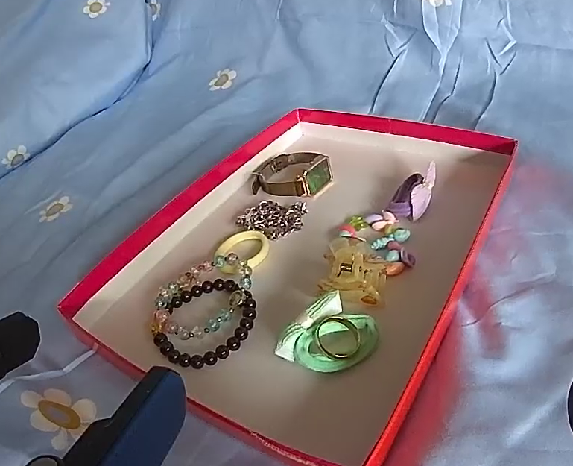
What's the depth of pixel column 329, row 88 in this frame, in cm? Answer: 55 cm.
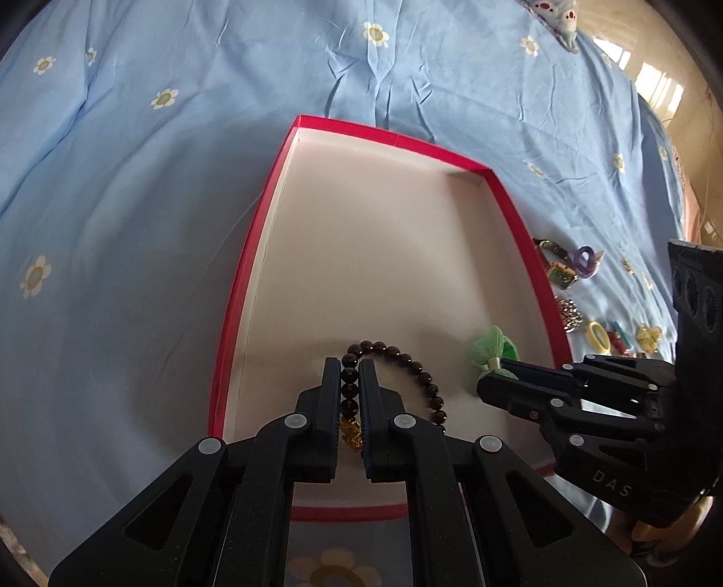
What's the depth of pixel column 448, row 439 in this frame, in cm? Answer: 7 cm.
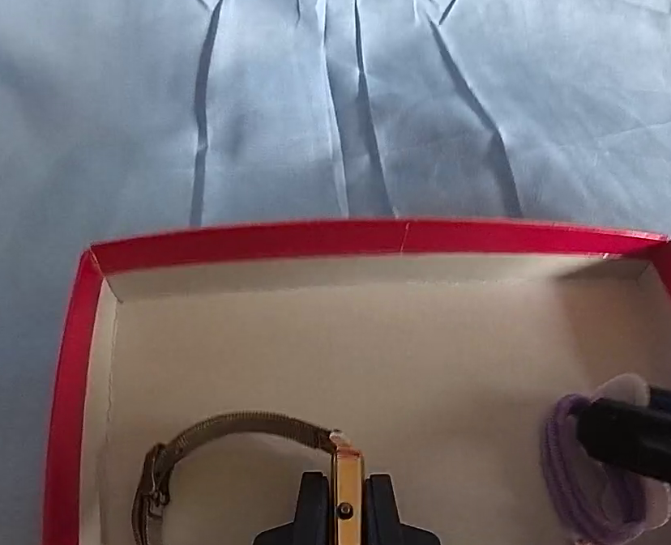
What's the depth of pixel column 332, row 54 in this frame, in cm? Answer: 26 cm.
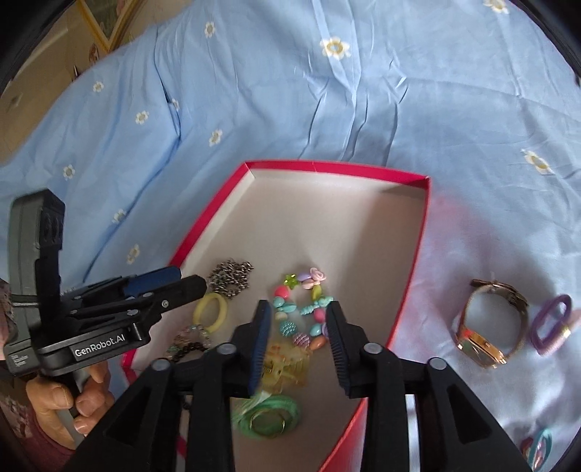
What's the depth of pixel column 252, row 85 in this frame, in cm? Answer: 35 cm.
